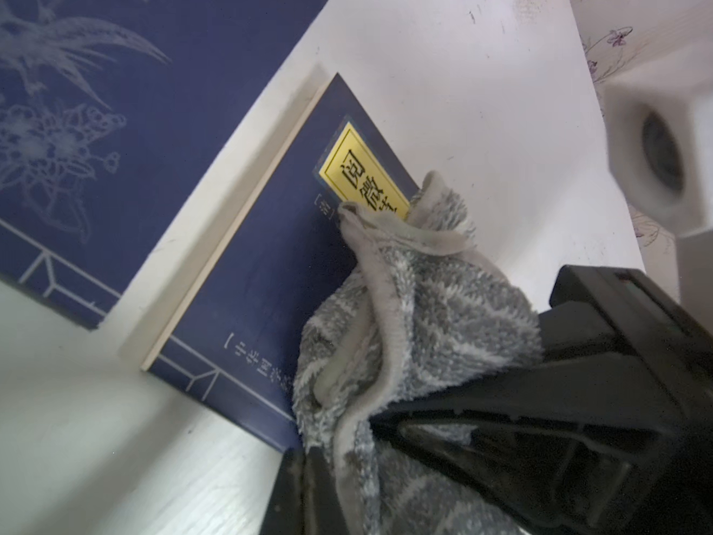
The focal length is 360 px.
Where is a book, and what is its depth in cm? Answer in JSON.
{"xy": [226, 350], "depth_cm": 11.4}
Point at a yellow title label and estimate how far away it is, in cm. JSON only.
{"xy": [352, 172], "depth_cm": 15.5}
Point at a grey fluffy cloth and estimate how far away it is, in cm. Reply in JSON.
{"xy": [425, 323], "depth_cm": 11.3}
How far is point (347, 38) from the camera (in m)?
0.175
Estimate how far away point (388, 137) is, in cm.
18.7
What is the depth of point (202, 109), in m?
0.111
